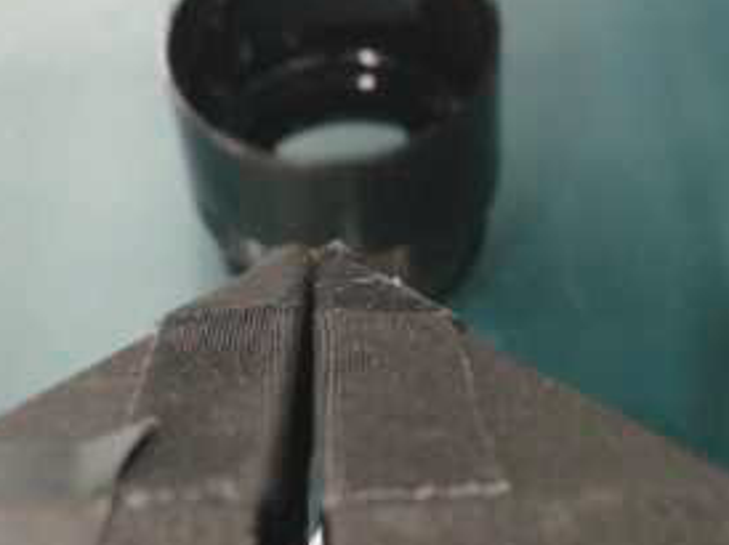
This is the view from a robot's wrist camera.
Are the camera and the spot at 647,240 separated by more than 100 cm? no
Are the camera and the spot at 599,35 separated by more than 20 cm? yes
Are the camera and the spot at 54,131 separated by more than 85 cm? no
